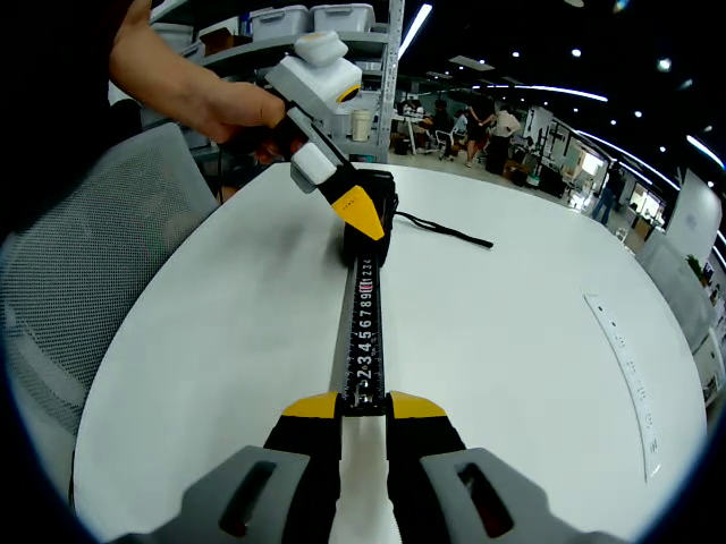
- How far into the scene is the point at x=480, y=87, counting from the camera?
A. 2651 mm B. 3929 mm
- B. 3929 mm
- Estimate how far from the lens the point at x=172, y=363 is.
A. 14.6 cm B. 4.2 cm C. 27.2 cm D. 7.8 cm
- A. 14.6 cm
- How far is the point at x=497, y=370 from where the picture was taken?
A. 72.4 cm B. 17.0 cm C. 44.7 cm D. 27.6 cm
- B. 17.0 cm
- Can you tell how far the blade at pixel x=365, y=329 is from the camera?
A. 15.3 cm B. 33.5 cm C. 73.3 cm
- A. 15.3 cm
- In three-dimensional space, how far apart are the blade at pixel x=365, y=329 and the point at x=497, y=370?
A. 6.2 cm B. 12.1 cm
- B. 12.1 cm
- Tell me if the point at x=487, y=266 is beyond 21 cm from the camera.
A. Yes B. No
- A. Yes
